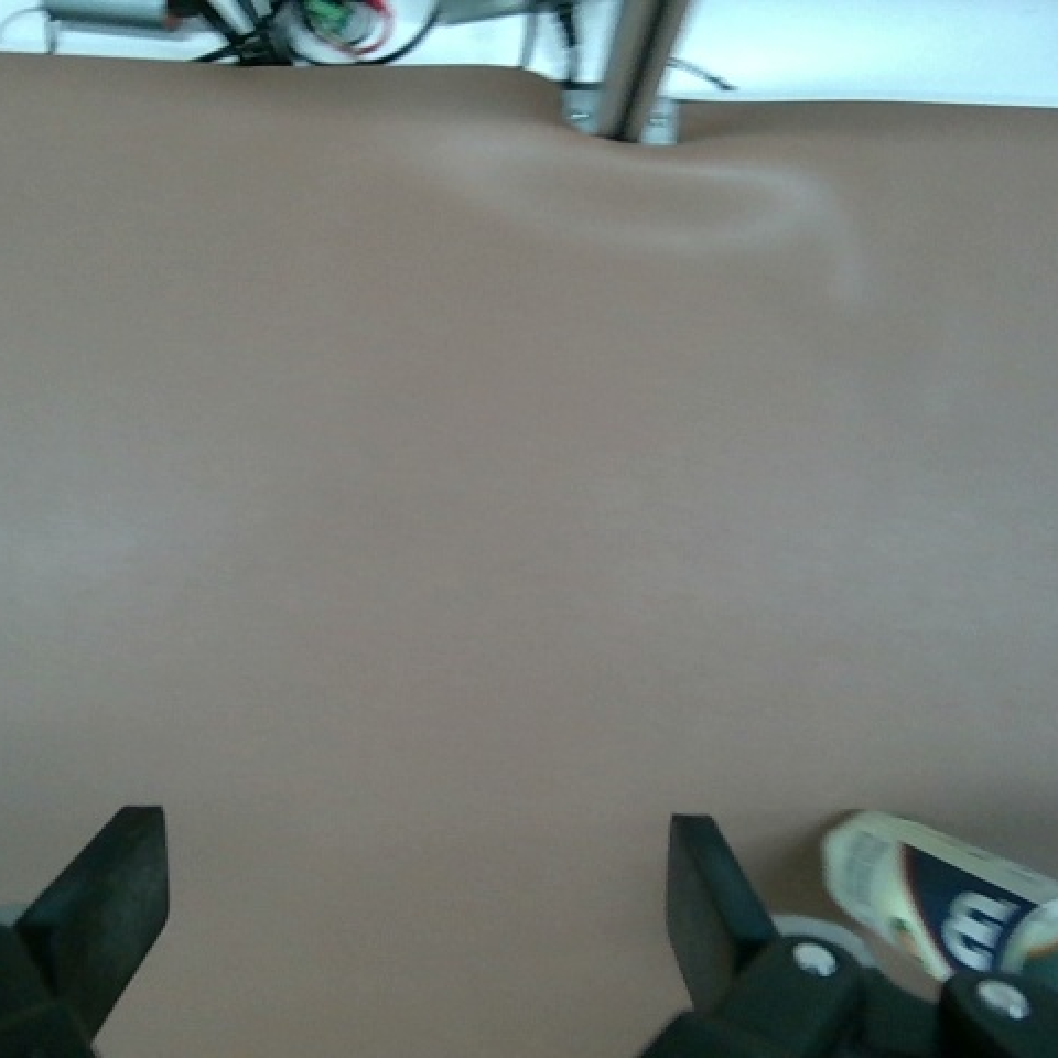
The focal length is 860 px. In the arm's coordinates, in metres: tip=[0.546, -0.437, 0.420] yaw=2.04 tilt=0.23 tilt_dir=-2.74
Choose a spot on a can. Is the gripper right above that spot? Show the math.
Can: pixel (933, 893)
Spot straight below the gripper: (451, 720)
Gap right in the picture ~ 0.261 m
Gap up in the picture ~ -0.091 m
Picture right, in the arm's axes = (cos(yaw), sin(yaw)) = (cos(2.04), sin(2.04)) = (-0.452, 0.892)
Picture up, in the arm's axes = (-sin(yaw), cos(yaw)) = (-0.892, -0.452)
Move = gap right * picture right + gap up * picture up = 0.261 * (-0.452, 0.892) + (-0.091) * (-0.892, -0.452) = (-0.037, 0.274) m
Goal = tip + move = (0.546, -0.437) + (-0.037, 0.274) = (0.509, -0.163) m
Length of the move = sqrt((-0.037)**2 + 0.274**2) = 0.276 m
Lined up (within 0.02 m)? 0.276 >= 0.02, so no
